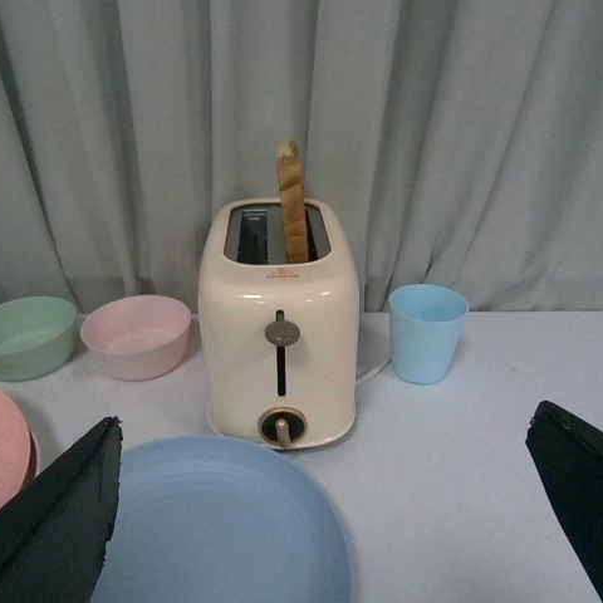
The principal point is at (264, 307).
[request] How far and in which direction is the toaster from the gripper's fingertips? Give it as x, y, z in millimeters using camera axes x right, y down, z forward.
[reply] (3, -13, 259)
